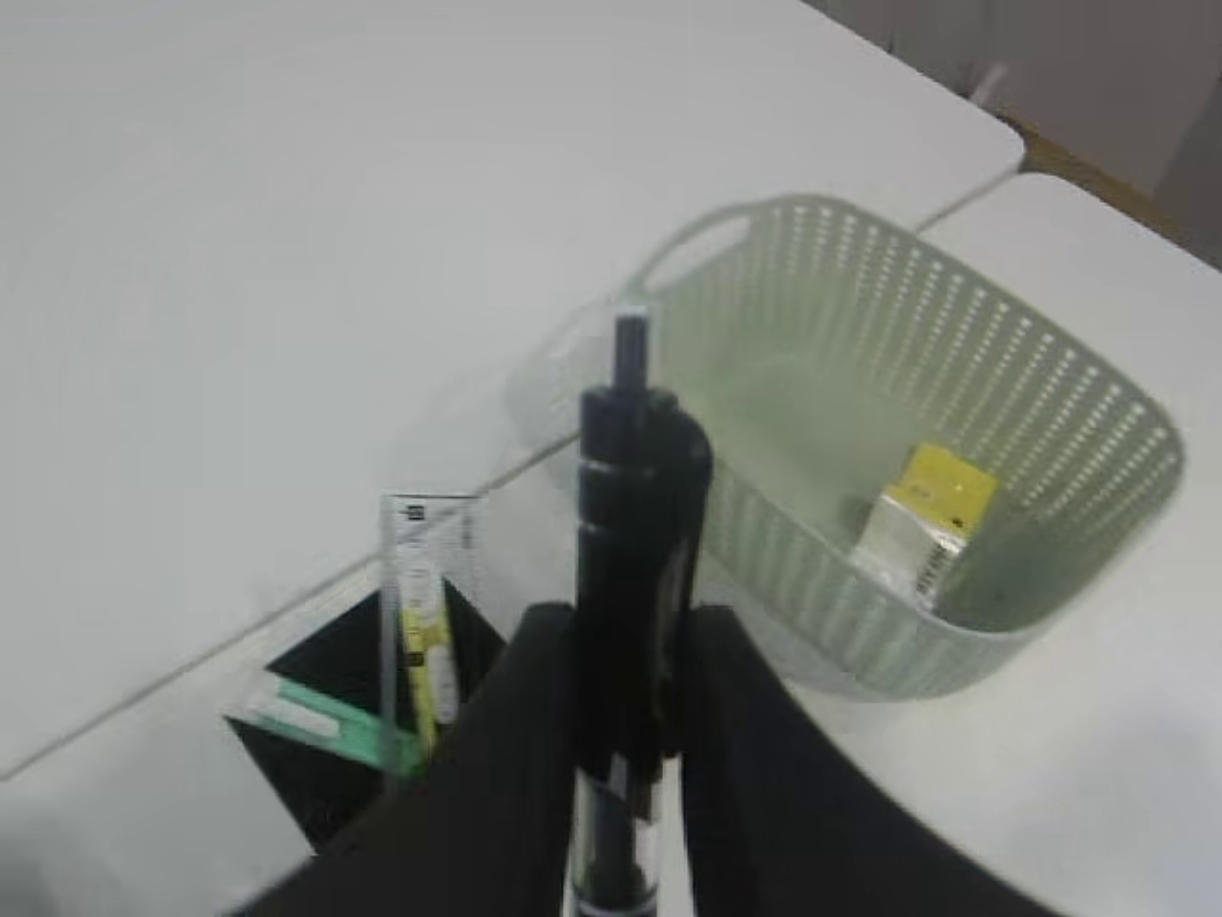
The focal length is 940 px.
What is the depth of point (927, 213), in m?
0.578
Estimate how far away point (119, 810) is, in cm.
35.1
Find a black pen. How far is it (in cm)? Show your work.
Location: (629, 575)
Edges: (578, 614), (684, 617)
Size in the image = sqrt((684 - 578)^2 + (617 - 614)^2) = 106 px
Real size ≈ 1.3 cm
Depth = focal length * real size / size in the image = 940 * 1.3 / 106 = 11.5 cm
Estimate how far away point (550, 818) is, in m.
0.087
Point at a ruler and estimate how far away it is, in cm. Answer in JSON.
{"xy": [422, 612], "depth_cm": 29.6}
